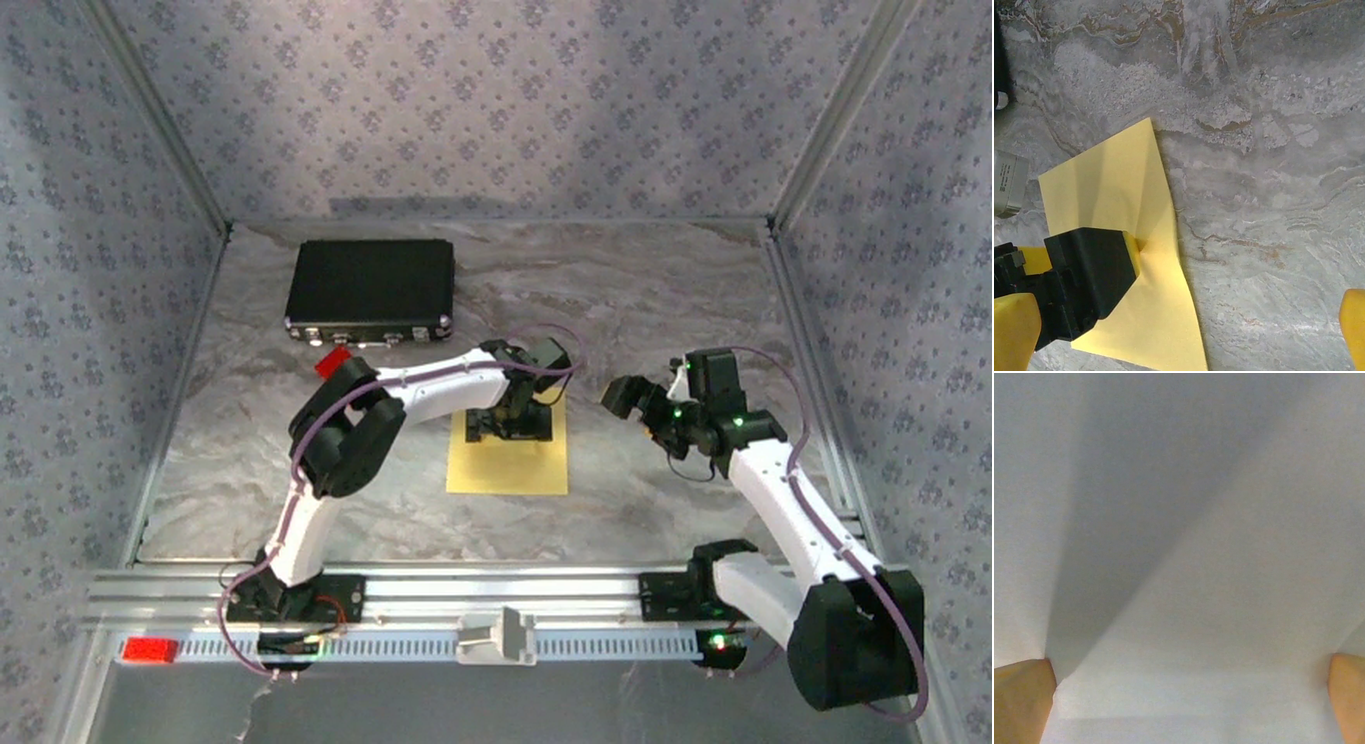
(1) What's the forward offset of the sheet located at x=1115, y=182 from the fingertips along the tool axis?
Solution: About 17.4 cm along the axis.
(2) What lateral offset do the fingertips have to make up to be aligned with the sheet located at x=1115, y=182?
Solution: It's 6.2 cm to the left.
